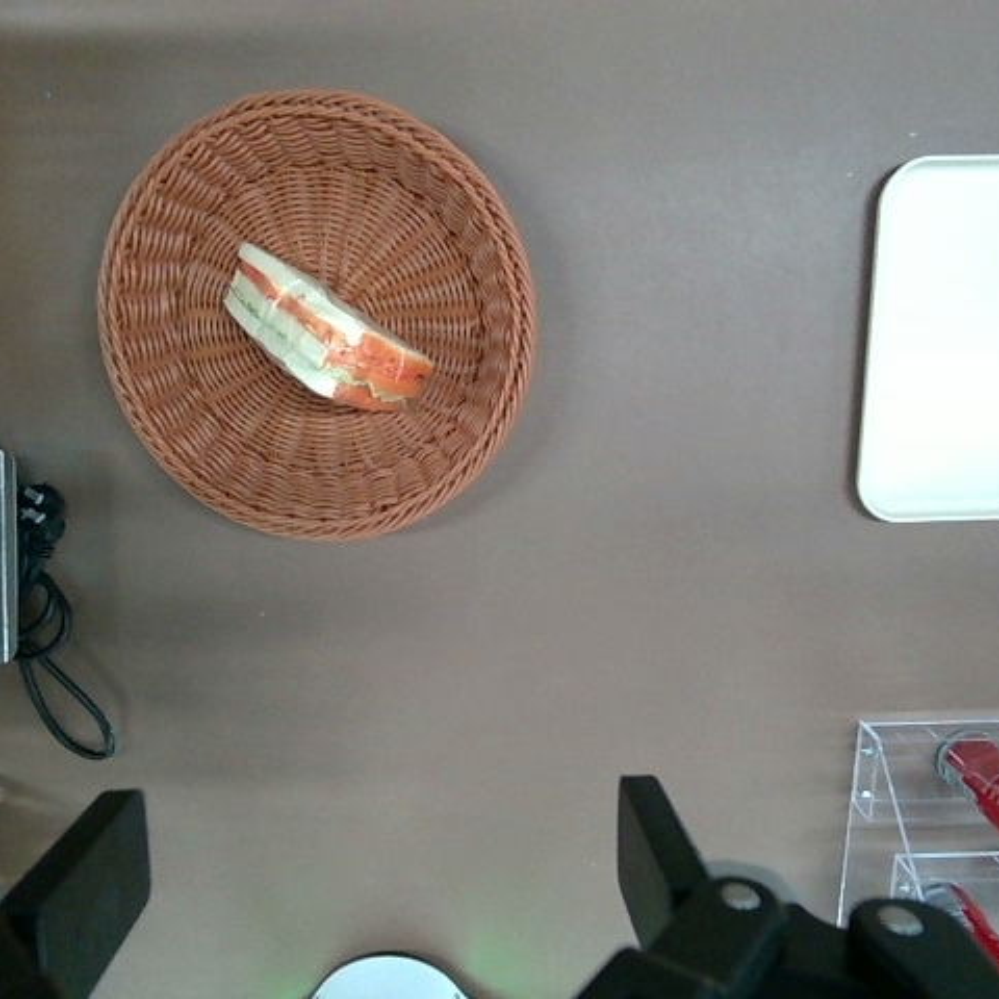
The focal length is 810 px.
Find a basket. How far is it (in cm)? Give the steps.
Pixel: (327, 177)
Edge pixels: (316, 92), (316, 538)
Apparent span = 538 - 92 = 446 px
Physical span ~ 29.3 cm
Distance from the camera = focal length * physical span / apparent span = 810 * 29.3 / 446 = 53.2 cm
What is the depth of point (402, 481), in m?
0.584
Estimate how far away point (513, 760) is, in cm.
66.7
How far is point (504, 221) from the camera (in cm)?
53.0
